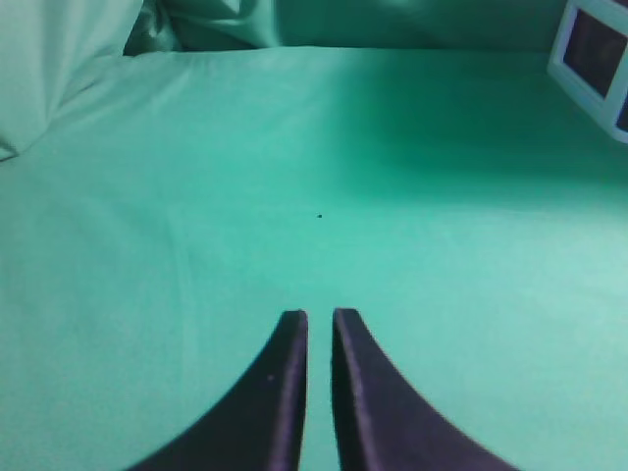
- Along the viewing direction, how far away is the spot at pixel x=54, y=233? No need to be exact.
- Its depth is about 38 cm.
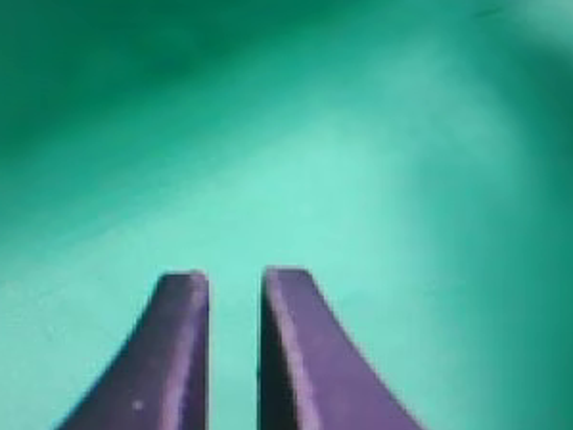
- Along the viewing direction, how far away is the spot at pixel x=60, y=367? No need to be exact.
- Its depth is about 46 cm.
